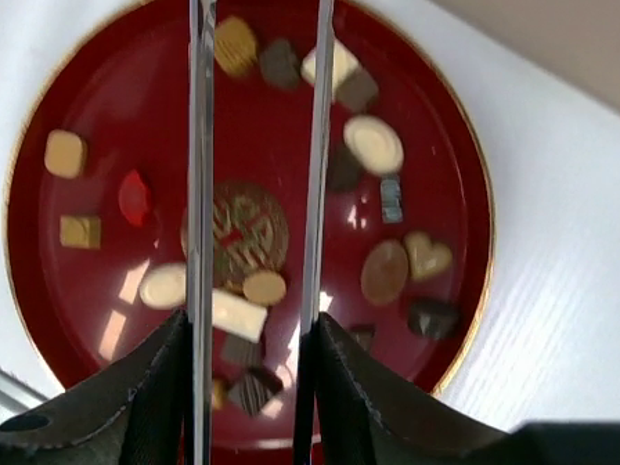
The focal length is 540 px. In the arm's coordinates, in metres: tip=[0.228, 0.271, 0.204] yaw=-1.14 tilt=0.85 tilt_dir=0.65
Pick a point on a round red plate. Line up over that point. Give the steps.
Round red plate: at (118, 93)
Where the gripper would land: (329, 274)
Error right in the picture ≈ -0.137 m
Error up in the picture ≈ 0.114 m
Picture right, in the arm's axes = (cos(yaw), sin(yaw)) = (cos(-1.14), sin(-1.14)) = (0.418, -0.909)
Picture up, in the arm's axes = (-sin(yaw), cos(yaw)) = (0.909, 0.418)
Move = error right × picture right + error up × picture up = -0.137 × (0.418, -0.909) + 0.114 × (0.909, 0.418) = (0.046, 0.172) m
New position = tip + move = (0.228, 0.271) + (0.046, 0.172) = (0.274, 0.443) m
Distance to move = √(0.046² + 0.172²) = 0.178 m
Lined up before the move (within 0.02 m)? 0.178 ≥ 0.02, so no
